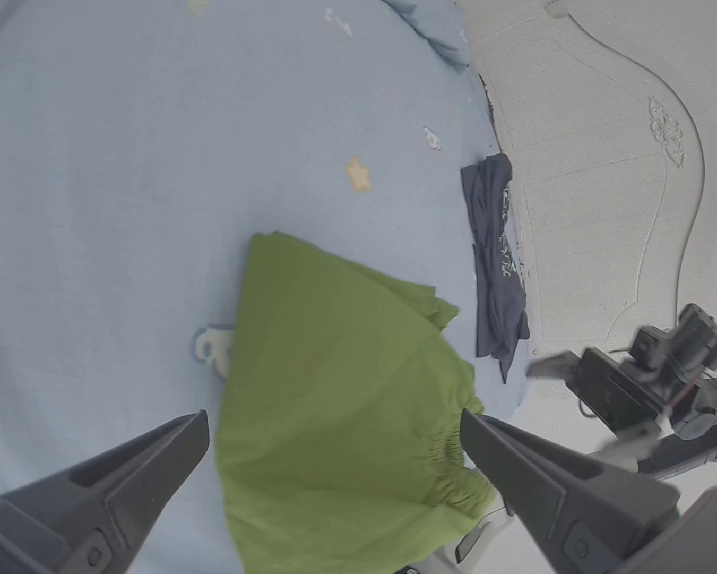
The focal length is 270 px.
(1) Looking at this photo, what's the depth of the point at x=433, y=66?
Solution: 50.9 cm
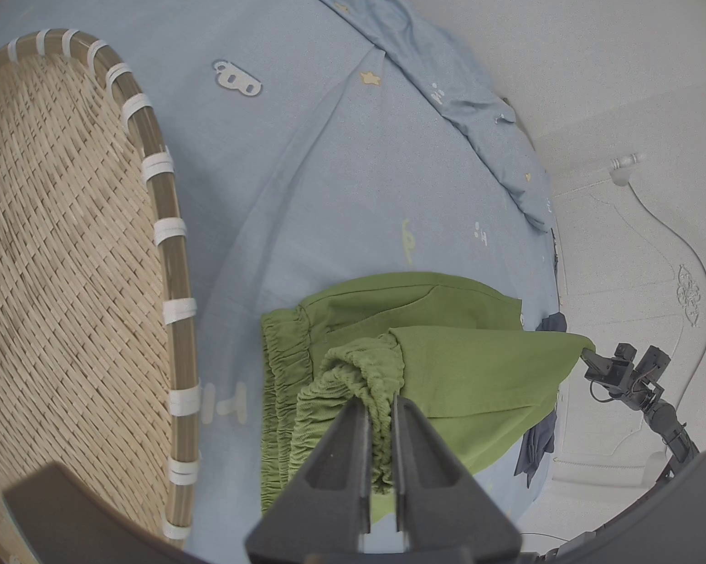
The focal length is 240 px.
(2) Looking at this photo, what's the depth of the point at x=381, y=215?
Solution: 23.5 cm
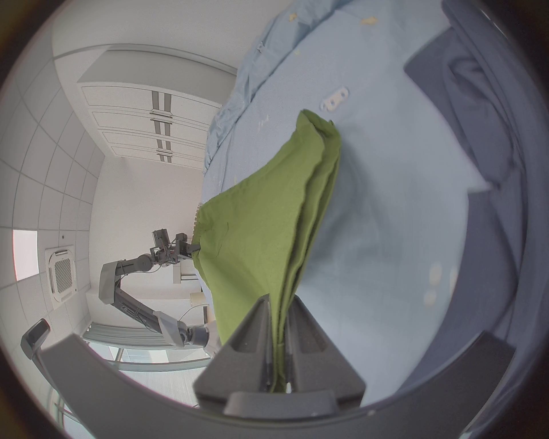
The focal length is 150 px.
(3) Looking at this photo, what's the depth of the point at x=159, y=116?
Solution: 104.6 cm
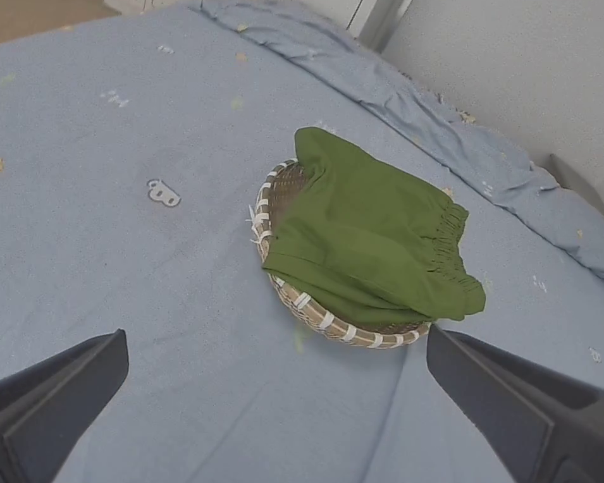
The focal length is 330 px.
(4) Looking at this photo, what's the depth of the point at x=345, y=131?
Solution: 70.4 cm
